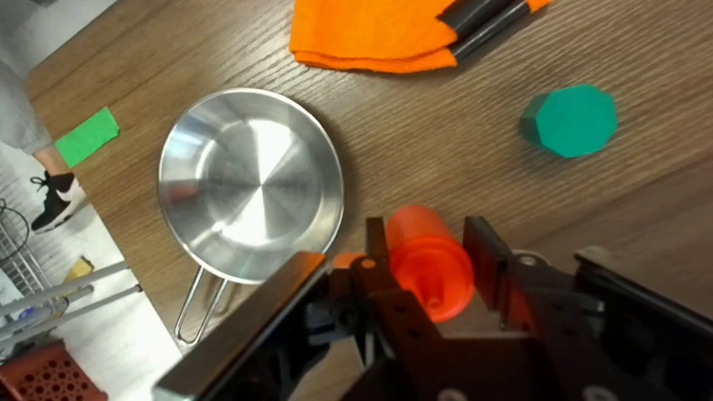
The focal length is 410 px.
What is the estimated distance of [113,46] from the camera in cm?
30.8

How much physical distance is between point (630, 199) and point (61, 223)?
50.33 inches

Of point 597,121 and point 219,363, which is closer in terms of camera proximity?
point 219,363

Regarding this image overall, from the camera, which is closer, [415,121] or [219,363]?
[219,363]

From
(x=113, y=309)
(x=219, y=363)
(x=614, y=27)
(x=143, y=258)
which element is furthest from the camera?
(x=113, y=309)

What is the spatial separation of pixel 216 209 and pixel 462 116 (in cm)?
19.2

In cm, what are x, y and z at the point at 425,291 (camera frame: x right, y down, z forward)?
(2.4, 3.2, 14.8)

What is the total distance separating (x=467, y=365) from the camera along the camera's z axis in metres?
0.081

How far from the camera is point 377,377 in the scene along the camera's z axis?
8.5 cm

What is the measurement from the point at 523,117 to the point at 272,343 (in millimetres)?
216

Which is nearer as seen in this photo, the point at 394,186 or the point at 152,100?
the point at 394,186

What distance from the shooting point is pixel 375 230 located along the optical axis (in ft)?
0.495

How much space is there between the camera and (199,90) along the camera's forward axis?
301 mm

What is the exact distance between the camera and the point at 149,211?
0.330 meters

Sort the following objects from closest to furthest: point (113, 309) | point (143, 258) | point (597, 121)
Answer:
point (597, 121)
point (143, 258)
point (113, 309)

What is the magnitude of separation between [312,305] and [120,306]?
4.349 feet

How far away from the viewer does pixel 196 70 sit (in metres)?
0.298

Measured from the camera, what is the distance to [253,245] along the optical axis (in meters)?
0.313

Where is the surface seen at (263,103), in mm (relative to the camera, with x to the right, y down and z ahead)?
(-64, -67, 278)

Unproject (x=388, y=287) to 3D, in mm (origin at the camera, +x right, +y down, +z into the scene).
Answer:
(8, 23, 111)

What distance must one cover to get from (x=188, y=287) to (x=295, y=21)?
0.223 meters

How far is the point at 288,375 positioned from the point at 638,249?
0.836 feet

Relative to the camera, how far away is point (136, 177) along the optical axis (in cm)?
32.6
